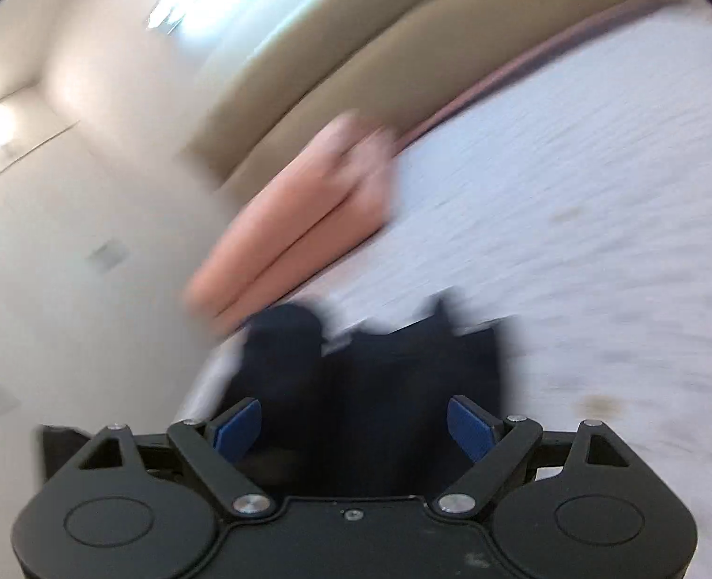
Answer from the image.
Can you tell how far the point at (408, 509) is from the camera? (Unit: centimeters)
~5.2 centimeters
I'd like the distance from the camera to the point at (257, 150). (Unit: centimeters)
~116.5 centimeters
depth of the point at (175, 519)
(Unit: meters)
~0.044 meters
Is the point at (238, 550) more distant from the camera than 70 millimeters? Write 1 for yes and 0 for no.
0
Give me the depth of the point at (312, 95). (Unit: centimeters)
~101.4 centimeters
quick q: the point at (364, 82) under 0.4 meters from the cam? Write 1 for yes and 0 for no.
0
